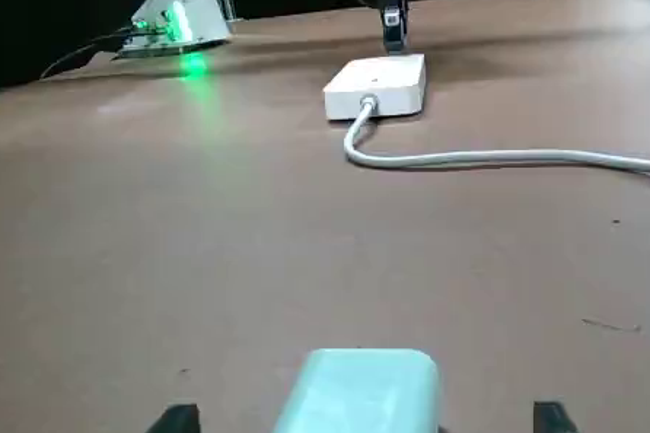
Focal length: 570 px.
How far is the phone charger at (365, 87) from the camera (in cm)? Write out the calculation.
Actual size ≈ 9.1 cm
Edge pixels: (323, 91), (425, 83)
Apparent size = sqrt((425 - 323)^2 + (91 - 83)^2) = 102 px
Depth = focal length * actual size / apparent size = 570 * 9.1 / 102 = 50.9 cm
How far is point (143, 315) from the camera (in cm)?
24.6
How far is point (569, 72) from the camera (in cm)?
60.4
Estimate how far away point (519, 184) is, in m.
0.336
